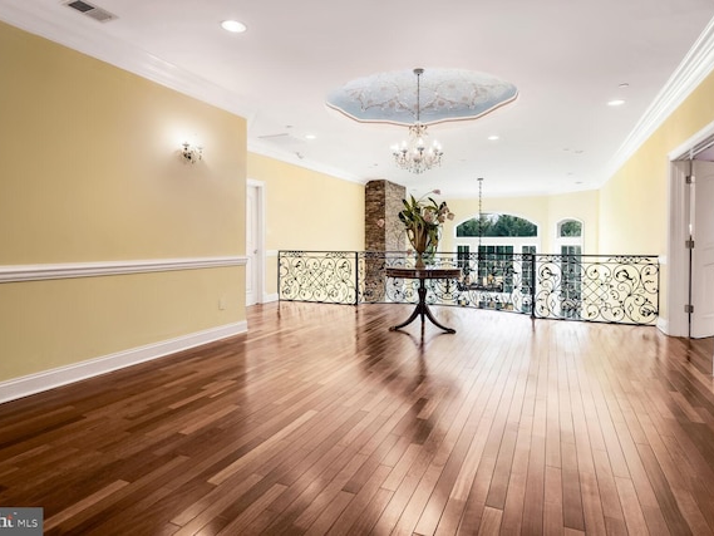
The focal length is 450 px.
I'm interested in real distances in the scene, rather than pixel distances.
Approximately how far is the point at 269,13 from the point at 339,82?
1476 mm

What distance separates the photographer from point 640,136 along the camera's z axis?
6.69 metres

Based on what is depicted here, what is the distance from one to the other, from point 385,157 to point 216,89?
4.43 m

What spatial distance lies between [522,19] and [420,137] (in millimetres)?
2849

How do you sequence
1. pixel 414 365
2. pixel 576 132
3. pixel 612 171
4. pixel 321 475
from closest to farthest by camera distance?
pixel 321 475 < pixel 414 365 < pixel 576 132 < pixel 612 171

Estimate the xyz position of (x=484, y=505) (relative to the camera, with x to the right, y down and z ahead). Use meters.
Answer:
(0.55, 1.02, 1.94)

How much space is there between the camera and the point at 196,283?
4979 millimetres

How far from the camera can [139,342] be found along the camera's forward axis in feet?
14.1

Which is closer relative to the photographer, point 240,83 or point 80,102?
point 80,102

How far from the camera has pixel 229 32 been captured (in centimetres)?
374

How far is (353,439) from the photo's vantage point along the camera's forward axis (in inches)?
102

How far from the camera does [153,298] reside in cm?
445

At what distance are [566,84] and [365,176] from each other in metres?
6.68

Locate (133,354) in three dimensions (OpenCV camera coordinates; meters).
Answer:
(-2.09, 0.81, 4.22)

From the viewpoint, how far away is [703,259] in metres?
5.23

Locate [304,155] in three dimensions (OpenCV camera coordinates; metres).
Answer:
(-1.02, -2.18, 8.73)

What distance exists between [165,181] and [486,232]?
41.4ft

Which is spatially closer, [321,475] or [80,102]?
[321,475]

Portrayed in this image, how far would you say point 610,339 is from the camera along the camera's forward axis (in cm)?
535

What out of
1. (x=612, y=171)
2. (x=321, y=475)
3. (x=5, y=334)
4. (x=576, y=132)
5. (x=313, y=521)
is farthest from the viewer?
(x=612, y=171)

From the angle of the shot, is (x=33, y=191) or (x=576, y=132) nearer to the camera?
(x=33, y=191)

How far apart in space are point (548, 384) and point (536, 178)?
9.22 meters

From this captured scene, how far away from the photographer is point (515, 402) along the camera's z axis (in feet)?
10.6
